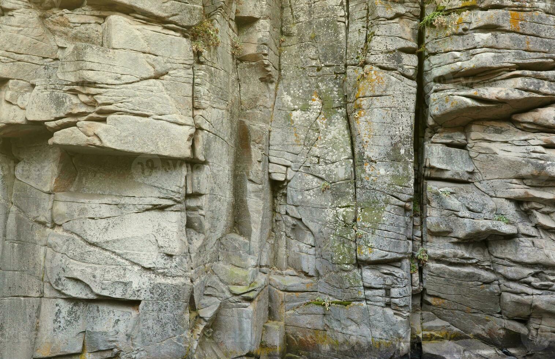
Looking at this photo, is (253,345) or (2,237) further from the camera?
(253,345)

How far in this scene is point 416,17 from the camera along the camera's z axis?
930 centimetres

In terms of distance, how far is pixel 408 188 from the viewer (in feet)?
29.3

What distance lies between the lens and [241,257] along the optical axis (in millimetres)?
8805

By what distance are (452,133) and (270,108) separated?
434cm

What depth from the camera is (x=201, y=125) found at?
24.9 feet

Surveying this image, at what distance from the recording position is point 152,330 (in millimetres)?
7168

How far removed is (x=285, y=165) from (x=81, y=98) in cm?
466

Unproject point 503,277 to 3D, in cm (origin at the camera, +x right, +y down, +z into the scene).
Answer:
(518, 224, 912)

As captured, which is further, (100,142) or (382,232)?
(382,232)

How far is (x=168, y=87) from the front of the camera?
280 inches

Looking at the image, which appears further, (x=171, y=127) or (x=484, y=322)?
(x=484, y=322)

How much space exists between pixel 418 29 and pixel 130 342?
905 centimetres

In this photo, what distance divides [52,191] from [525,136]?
9.80 metres

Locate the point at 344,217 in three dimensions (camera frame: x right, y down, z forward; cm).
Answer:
(154, 87, 920)

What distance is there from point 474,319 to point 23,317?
943cm

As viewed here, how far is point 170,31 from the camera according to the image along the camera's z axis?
7180mm

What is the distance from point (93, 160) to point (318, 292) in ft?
18.6

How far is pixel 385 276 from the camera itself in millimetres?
8898

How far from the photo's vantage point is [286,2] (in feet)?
32.8

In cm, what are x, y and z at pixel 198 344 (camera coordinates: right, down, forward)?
(-159, 334, 807)
